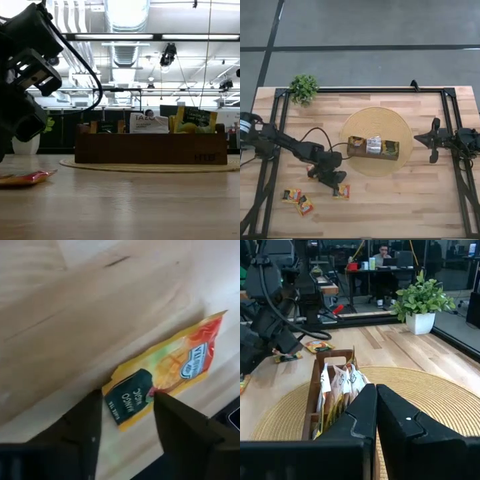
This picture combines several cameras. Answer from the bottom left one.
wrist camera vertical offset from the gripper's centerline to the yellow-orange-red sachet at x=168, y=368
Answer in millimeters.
13 mm up.
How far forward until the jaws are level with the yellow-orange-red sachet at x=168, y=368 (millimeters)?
About 12 mm.
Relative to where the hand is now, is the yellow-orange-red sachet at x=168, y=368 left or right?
Right.
